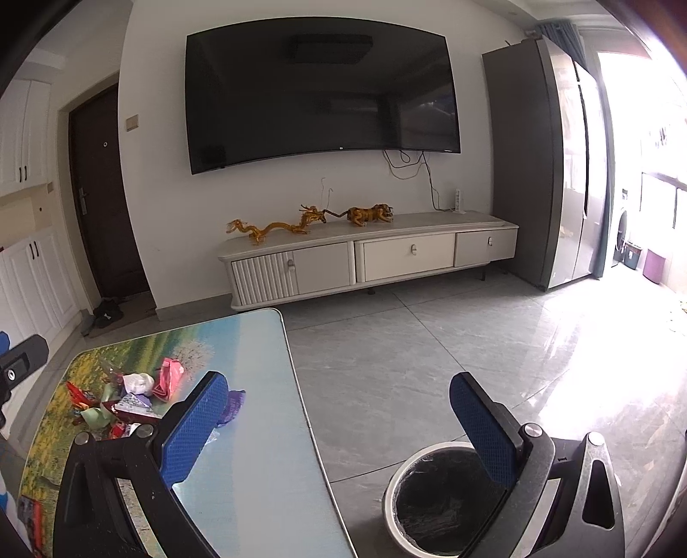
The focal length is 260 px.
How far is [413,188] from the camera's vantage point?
4.911 feet

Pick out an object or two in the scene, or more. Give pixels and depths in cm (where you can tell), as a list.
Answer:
- purple wrapper (234, 404)
- grey tiled floor (408, 343): 112.2 cm
- round white bin (429, 502): 43.7 cm

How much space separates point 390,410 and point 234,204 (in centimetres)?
122.4

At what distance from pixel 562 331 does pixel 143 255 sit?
7.945 feet

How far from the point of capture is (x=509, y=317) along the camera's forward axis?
1203mm

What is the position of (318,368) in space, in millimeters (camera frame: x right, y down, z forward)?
(-82, 277, 1024)

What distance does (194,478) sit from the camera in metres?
0.215

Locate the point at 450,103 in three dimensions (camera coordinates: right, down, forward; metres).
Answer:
(0.685, -1.210, 1.194)

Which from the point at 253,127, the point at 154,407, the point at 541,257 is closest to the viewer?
the point at 154,407

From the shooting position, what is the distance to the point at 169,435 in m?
0.062

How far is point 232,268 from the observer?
1.139 metres

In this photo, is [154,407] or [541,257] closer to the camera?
[154,407]

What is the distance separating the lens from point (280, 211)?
1.342 m

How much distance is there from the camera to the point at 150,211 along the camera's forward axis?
1150mm

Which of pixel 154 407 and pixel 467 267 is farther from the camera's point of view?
pixel 467 267

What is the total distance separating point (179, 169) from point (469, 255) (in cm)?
173.3

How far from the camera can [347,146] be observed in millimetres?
1233

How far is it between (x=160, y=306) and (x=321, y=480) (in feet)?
5.408
